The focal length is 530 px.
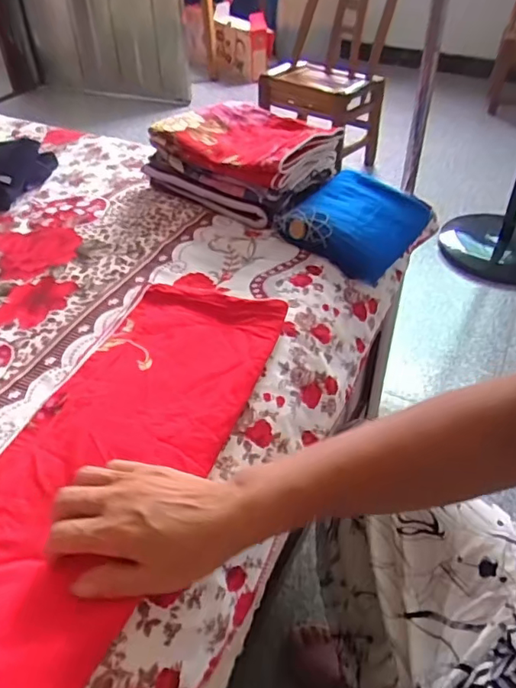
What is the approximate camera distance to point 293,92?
5.379 feet

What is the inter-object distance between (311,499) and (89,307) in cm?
34.6

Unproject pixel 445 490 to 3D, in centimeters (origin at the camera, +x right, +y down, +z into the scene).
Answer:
(12.7, 9.9, 36.1)

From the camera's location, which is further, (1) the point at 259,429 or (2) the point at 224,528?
(1) the point at 259,429

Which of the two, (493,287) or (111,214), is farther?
(493,287)

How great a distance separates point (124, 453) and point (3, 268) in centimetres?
34.7

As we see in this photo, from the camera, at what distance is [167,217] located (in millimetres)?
705

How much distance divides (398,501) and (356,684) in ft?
1.29

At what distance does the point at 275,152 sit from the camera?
2.132 ft

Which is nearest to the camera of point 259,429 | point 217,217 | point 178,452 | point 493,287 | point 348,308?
point 178,452

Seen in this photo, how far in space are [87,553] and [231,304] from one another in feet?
0.92

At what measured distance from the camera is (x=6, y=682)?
0.30 meters

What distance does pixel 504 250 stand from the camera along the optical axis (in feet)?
4.80

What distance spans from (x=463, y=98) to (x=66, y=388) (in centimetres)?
206.3

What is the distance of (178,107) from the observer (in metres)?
2.23

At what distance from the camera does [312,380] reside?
1.696 ft

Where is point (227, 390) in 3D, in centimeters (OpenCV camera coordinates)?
(-2.7, 4.0, 45.6)

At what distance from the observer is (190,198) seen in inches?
29.33

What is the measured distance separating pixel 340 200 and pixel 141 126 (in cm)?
192.2

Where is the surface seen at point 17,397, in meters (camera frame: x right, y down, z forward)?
(-0.219, 0.049, 0.484)

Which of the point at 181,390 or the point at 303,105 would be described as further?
the point at 303,105

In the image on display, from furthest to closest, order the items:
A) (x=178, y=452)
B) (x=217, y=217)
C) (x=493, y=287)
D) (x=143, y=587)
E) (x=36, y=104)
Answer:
(x=36, y=104), (x=493, y=287), (x=217, y=217), (x=178, y=452), (x=143, y=587)

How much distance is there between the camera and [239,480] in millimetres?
358
